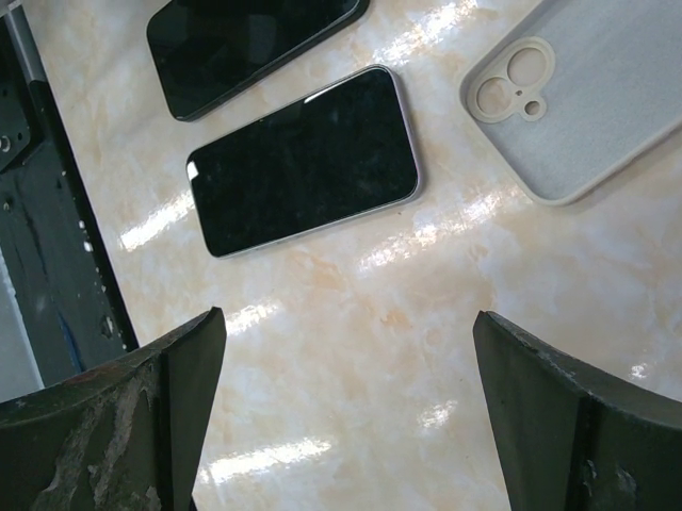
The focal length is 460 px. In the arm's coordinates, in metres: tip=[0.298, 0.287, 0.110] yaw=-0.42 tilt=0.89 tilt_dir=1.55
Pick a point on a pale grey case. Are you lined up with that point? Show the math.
Pale grey case: at (649, 58)
Where the gripper would land if lowered straight down: (435, 286)
Gap right in the image ≈ 0.089 m
Gap up in the image ≈ 0.099 m
Image right, in the arm's axes = (cos(yaw), sin(yaw)) = (cos(-0.42), sin(-0.42)) = (0.913, -0.408)
Image up, in the arm's axes = (-sin(yaw), cos(yaw)) = (0.408, 0.913)
Move = gap right × image right + gap up × image up = 0.089 × (0.913, -0.408) + 0.099 × (0.408, 0.913) = (0.122, 0.054) m
Goal = tip + move = (0.298, 0.287) + (0.122, 0.054) = (0.420, 0.341) m
Distance to move = √(0.122² + 0.054²) = 0.133 m
Lined up (within 0.02 m)? 0.133 ≥ 0.02, so no
